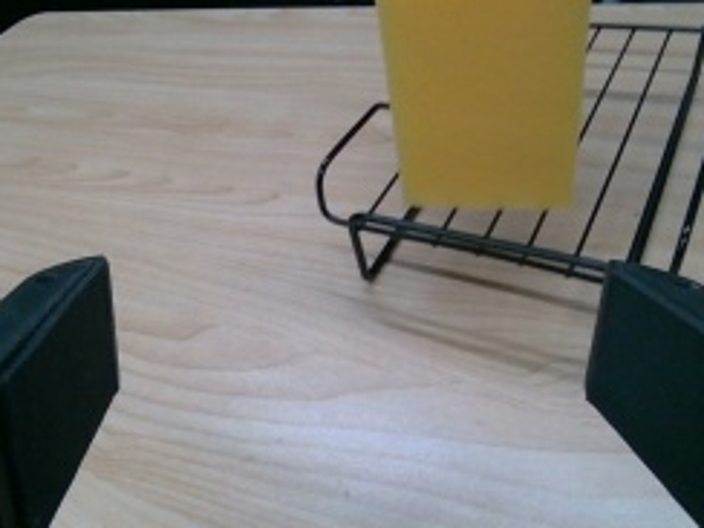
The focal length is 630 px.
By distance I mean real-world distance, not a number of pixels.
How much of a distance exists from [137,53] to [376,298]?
1.270ft

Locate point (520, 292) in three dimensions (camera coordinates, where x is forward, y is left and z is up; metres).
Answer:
(0.278, -0.073, -0.013)

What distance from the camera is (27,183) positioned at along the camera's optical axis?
42.6cm

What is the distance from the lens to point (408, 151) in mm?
255

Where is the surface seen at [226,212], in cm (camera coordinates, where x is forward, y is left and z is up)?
(35.9, 7.3, 3.0)

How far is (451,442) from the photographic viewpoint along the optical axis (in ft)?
0.770

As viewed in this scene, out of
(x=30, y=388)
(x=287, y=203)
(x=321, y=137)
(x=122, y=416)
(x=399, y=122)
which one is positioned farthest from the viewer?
(x=321, y=137)

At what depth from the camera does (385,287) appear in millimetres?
295

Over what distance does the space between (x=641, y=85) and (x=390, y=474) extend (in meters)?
0.279

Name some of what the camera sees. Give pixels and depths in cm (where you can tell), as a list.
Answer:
- basket floor [497, 235]
- sponge [483, 59]: 22.2 cm

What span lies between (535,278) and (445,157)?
72 millimetres

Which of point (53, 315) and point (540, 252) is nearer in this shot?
point (53, 315)

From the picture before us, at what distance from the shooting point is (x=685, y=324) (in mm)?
81

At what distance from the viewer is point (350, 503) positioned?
0.736 feet

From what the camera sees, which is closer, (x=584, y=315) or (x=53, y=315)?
(x=53, y=315)

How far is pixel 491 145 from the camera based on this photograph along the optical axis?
0.245 meters

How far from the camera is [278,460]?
9.51 inches
